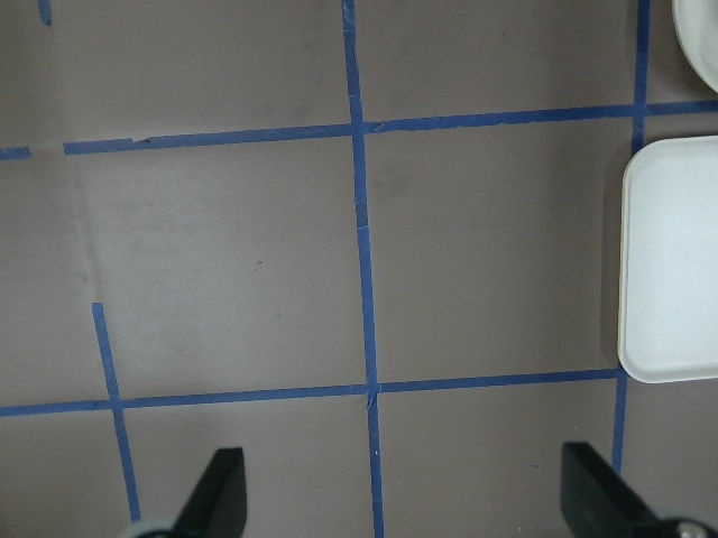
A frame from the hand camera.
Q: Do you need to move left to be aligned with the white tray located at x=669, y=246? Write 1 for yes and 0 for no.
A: 0
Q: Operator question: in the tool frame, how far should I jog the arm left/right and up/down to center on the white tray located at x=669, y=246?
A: Right 0.263 m / up 0.044 m.
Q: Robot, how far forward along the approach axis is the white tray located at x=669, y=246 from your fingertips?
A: 0.314 m.
